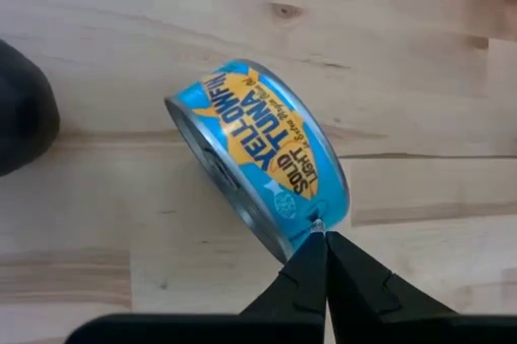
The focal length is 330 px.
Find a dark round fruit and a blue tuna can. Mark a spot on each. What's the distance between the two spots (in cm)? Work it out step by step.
Dark round fruit: pixel (6, 105), depth ≈ 11.5 cm
Blue tuna can: pixel (260, 153), depth ≈ 10.5 cm
Gap in the image plane ≈ 9.3 cm
Depth gap = 11.5 - 10.5 = 1.0 cm
Straight-line distance = sqrt(gap in the image plane^2 + depth gap^2) = sqrt(9.3^2 + 1.0^2) = 9.4 cm
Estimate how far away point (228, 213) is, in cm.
18.6
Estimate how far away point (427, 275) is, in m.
0.235
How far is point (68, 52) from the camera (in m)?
0.155
